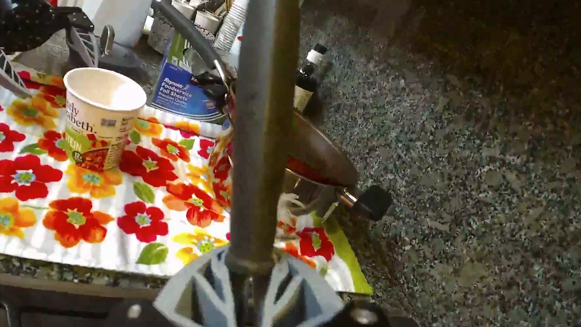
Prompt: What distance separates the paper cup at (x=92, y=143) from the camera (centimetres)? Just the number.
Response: 34.3

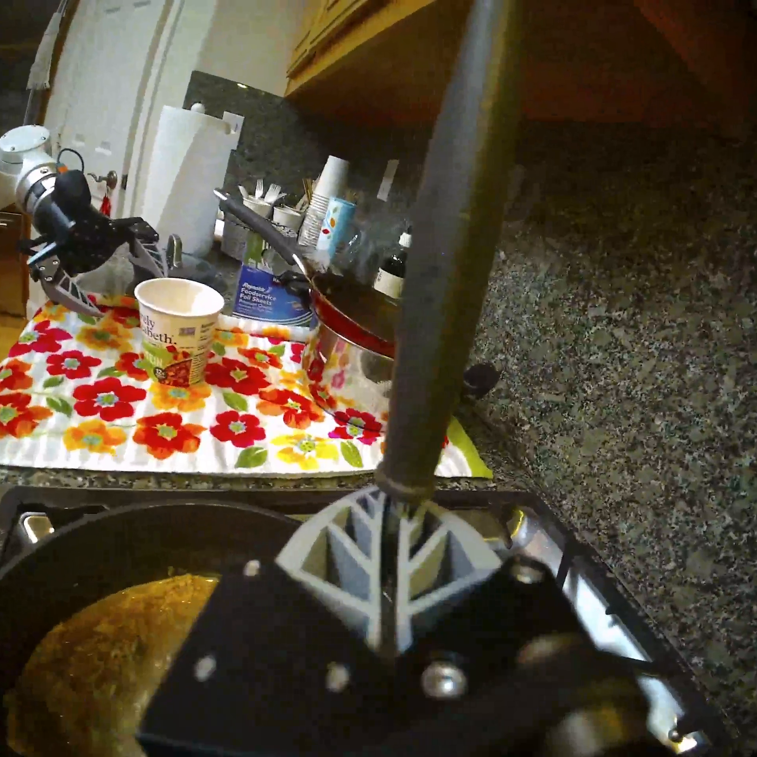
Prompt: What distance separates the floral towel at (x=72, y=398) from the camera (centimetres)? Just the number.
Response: 32.8

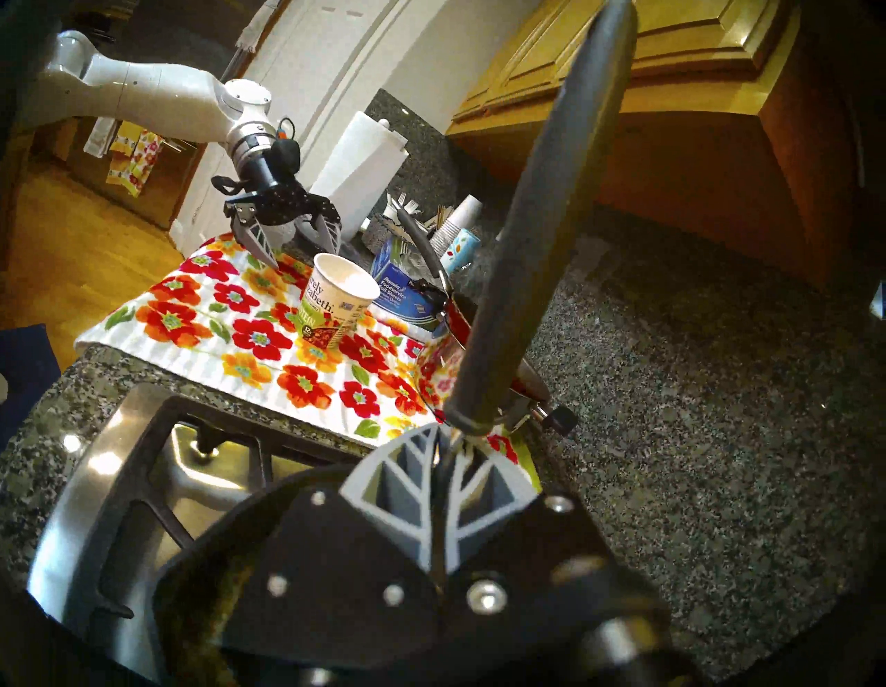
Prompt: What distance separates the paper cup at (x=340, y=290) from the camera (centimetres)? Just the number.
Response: 37.8

